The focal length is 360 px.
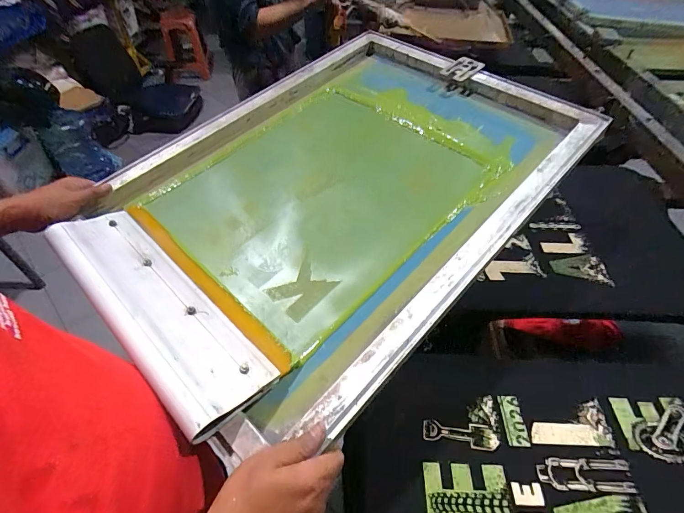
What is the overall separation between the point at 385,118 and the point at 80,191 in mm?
500

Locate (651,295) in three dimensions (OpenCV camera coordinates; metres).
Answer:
(0.575, 0.073, 0.673)

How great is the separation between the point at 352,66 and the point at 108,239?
22.24 inches

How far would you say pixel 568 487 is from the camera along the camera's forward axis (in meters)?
0.411

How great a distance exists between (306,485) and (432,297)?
0.740ft

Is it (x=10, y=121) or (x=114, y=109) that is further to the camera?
(x=114, y=109)

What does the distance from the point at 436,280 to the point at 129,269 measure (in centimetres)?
36.9

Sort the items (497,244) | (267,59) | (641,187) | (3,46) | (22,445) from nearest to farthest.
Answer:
(22,445), (497,244), (641,187), (267,59), (3,46)

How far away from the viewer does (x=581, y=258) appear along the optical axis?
2.095 ft

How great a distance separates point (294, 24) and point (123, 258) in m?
1.153

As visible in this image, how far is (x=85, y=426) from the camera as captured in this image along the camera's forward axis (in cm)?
25.4

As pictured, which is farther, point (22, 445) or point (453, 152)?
point (453, 152)

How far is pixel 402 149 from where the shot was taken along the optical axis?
0.640 metres

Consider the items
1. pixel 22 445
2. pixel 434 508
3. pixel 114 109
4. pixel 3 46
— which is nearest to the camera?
pixel 22 445

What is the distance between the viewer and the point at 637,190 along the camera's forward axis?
0.763m

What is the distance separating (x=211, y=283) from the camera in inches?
18.12

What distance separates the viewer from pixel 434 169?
615 millimetres

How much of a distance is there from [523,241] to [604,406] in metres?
0.295

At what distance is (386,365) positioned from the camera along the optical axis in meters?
0.374

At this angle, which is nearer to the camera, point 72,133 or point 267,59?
point 267,59

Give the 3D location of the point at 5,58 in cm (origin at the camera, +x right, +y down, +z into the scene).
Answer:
(-169.1, -99.8, 182.6)

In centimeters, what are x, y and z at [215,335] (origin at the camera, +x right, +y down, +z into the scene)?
(-13.8, 8.7, 39.7)

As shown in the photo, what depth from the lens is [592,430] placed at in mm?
451
